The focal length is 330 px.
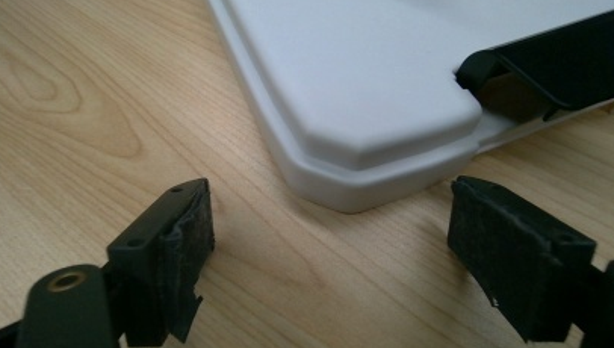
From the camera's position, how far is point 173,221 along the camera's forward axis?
0.068 m

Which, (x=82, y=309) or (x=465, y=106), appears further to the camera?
(x=465, y=106)

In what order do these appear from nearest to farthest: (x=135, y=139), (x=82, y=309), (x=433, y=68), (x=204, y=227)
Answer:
(x=82, y=309) < (x=204, y=227) < (x=433, y=68) < (x=135, y=139)

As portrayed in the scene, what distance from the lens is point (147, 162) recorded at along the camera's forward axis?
0.119 metres

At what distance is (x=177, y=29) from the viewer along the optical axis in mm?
155

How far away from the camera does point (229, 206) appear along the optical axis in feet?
0.366

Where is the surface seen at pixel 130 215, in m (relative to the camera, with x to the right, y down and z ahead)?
(-0.059, 0.014, 0.109)

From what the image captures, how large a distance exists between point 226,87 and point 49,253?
86 mm

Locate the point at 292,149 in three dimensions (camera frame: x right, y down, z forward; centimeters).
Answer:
(-0.4, -0.8, 9.9)

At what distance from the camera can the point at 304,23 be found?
113mm

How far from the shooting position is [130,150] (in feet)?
0.400

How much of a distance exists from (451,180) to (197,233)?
0.087m

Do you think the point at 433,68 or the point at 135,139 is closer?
the point at 433,68

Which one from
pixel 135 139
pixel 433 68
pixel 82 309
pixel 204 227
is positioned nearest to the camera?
pixel 82 309

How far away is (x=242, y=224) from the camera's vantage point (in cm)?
10.8

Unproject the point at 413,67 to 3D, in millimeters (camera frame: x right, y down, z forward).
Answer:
(33, -33, 103)

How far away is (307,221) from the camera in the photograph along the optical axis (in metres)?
0.109

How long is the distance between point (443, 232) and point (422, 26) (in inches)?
2.76

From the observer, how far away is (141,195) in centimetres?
11.3

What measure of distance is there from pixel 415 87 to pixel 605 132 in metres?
0.091

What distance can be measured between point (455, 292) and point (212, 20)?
15.5 cm

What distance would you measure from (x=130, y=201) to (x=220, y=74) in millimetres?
64

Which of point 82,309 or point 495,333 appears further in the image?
point 495,333
